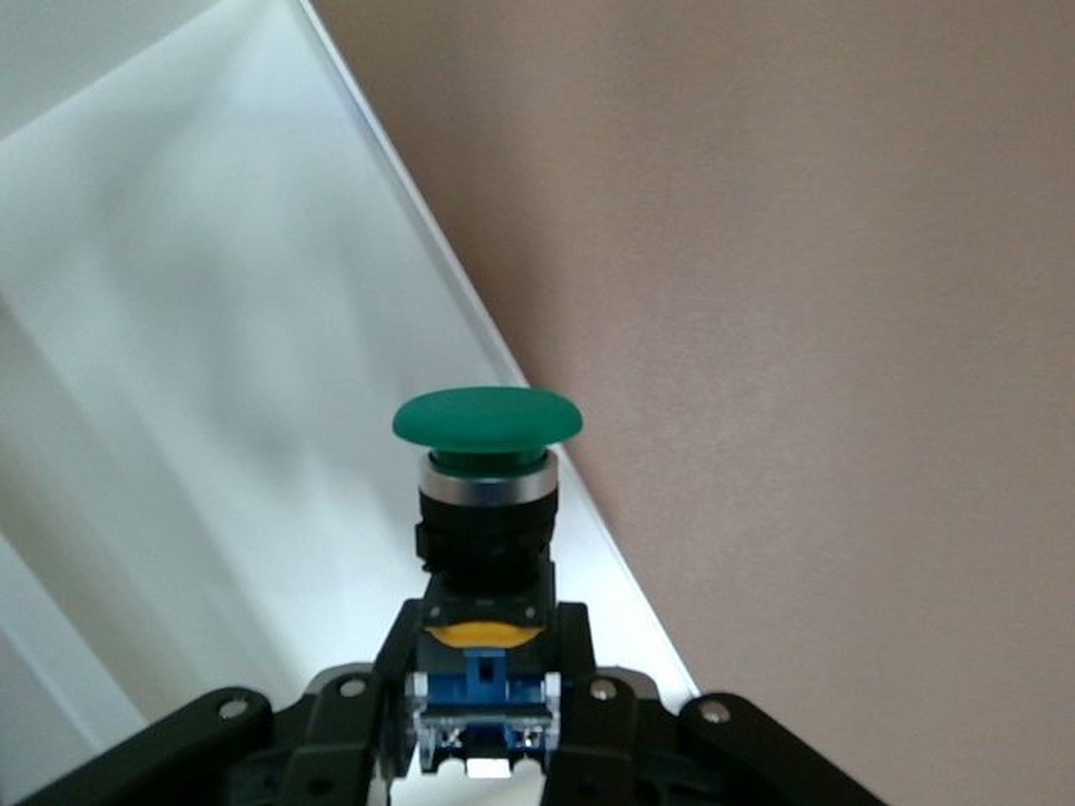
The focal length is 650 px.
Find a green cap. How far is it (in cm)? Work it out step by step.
Pixel: (479, 429)
Edges: (393, 430), (578, 430)
Span in pixels = 578 - 393 = 185 px
Actual span ≈ 3.6 cm
Distance from the camera = focal length · actual span / span in pixels = 650 · 3.6 / 185 = 12.6 cm
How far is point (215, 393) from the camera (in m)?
0.25
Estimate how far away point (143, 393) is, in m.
0.25
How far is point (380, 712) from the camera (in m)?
0.11
